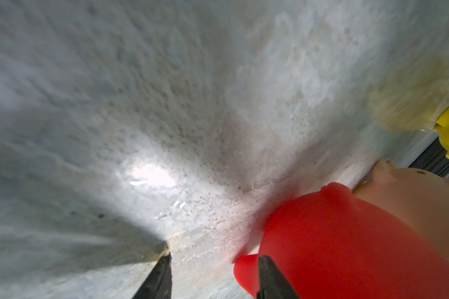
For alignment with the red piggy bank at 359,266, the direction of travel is right.
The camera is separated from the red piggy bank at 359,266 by 3.4 inches.
